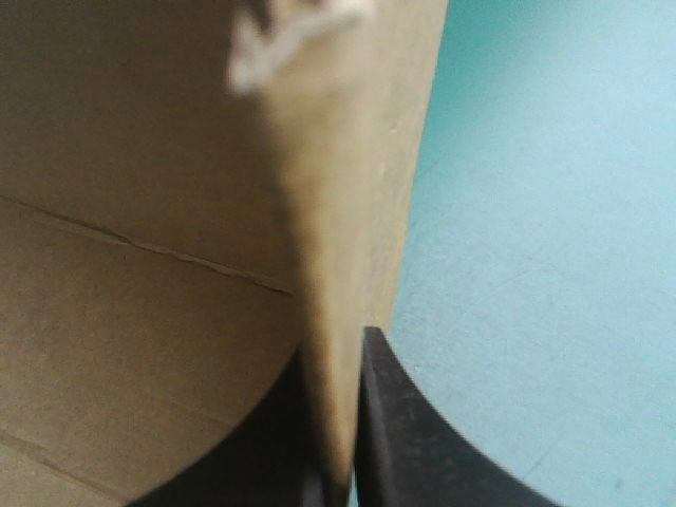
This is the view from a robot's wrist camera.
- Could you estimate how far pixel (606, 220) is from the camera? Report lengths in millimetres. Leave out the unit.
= 313
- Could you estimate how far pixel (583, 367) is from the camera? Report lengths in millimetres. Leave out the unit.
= 270
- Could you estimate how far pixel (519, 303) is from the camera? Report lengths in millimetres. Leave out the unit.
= 284
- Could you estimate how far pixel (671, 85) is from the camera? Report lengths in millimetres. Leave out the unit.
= 367
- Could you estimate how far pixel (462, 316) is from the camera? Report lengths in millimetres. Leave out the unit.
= 278
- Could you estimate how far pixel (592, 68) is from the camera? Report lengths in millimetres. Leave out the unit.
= 370
